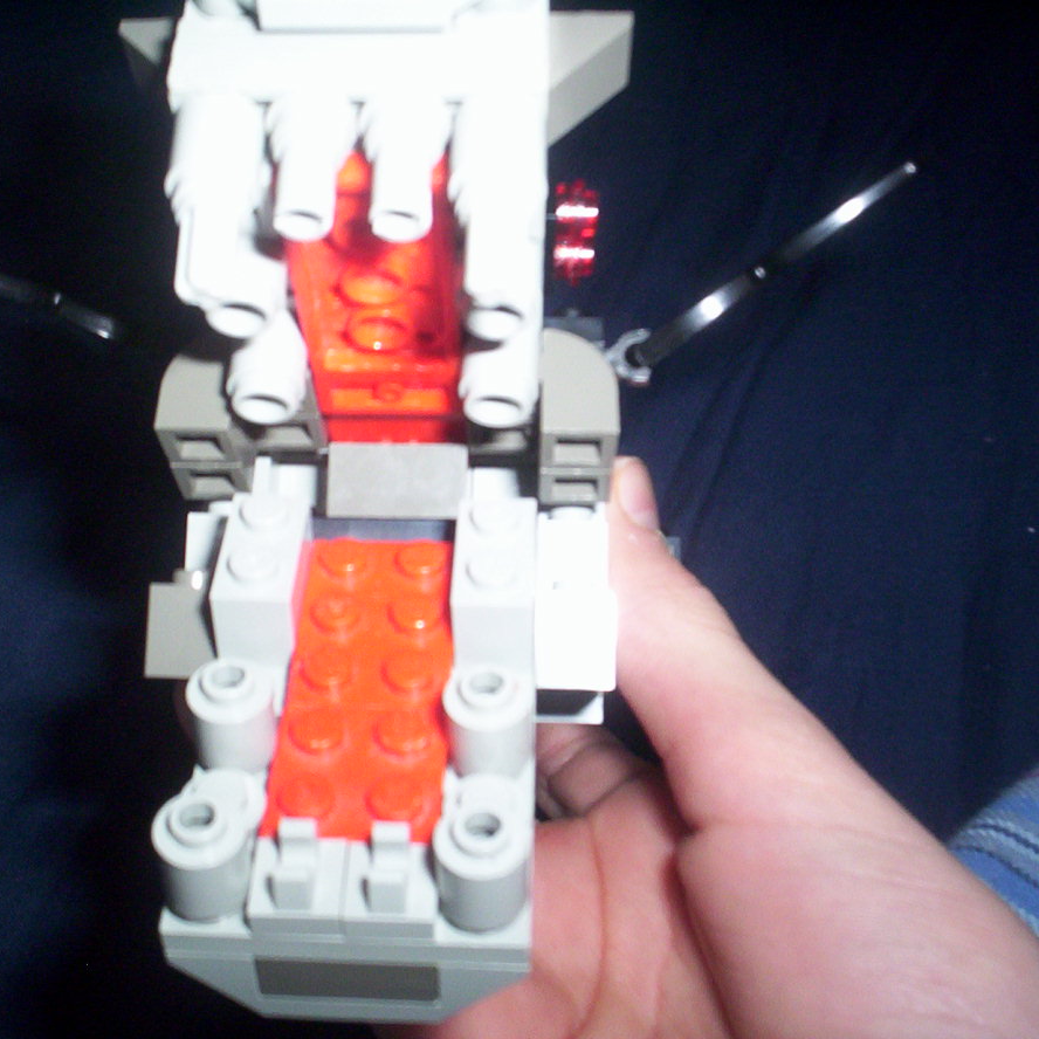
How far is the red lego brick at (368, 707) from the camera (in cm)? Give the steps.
Opposite edges: (389, 540), (348, 839)
Actual size ≈ 3.0 cm
Size in pixels = sqrt((389 - 348)^2 + (839 - 540)^2) = 302 px
Focal length ≈ 1520 px
Distance from the camera = focal length * actual size / size in pixels = 1520 * 3.0 / 302 = 15.1 cm
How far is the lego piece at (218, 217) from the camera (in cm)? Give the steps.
Opposite edges: (213, 95), (237, 339)
Actual size ≈ 2.1 cm
Size in pixels = sqrt((237 - 213)^2 + (339 - 95)^2) = 245 px
Distance from the camera = focal length * actual size / size in pixels = 1520 * 2.1 / 245 = 13.0 cm
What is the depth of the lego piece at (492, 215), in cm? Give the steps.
Opposite edges: (496, 90), (496, 344)
Actual size ≈ 2.1 cm
Size in pixels = 344 - 90 = 254 px
Distance from the camera = focal length * actual size / size in pixels = 1520 * 2.1 / 254 = 12.6 cm
